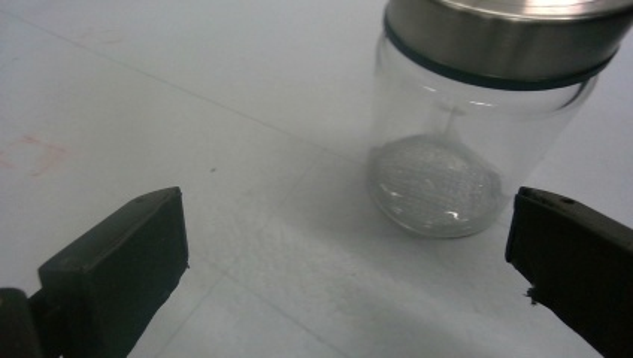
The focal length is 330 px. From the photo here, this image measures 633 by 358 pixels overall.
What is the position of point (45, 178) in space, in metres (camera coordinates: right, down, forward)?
(-0.171, 0.000, 0.204)

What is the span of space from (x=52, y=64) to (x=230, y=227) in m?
0.250

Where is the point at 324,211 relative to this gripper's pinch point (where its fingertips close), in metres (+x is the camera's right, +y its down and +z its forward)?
(-0.004, 0.011, 0.066)

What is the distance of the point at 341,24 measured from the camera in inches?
11.72

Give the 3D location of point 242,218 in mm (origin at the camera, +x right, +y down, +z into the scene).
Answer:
(-40, 22, 178)

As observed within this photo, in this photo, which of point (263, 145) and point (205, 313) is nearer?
point (205, 313)

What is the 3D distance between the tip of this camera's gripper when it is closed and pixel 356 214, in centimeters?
6.6

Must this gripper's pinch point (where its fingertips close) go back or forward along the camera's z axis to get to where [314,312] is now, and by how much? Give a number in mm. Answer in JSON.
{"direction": "forward", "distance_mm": 34}

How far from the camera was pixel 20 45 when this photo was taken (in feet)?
1.005

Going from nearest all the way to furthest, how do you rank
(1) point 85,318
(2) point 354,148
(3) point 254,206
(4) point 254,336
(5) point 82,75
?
(1) point 85,318, (4) point 254,336, (3) point 254,206, (2) point 354,148, (5) point 82,75

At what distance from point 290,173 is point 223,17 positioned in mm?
215

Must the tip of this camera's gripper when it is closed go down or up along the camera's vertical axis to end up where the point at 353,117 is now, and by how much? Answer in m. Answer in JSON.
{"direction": "up", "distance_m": 0.049}

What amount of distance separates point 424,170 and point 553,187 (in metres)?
0.070

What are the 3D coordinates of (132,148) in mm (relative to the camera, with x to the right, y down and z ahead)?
(-122, -20, 215)

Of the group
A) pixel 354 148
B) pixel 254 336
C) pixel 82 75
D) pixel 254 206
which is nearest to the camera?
pixel 254 336

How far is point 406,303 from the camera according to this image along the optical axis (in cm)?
14.6

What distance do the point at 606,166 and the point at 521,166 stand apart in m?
0.051

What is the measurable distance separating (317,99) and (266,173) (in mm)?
74

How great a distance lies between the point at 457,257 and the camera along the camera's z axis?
6.23 inches

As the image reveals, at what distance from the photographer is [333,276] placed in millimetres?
156

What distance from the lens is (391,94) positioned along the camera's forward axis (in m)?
0.234

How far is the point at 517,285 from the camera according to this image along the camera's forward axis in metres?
0.148

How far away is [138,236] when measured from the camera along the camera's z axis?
0.215 feet

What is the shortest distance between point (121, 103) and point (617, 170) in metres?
0.329

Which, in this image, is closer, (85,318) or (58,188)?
(85,318)

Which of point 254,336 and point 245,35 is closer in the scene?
point 254,336

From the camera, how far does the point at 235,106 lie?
0.235m
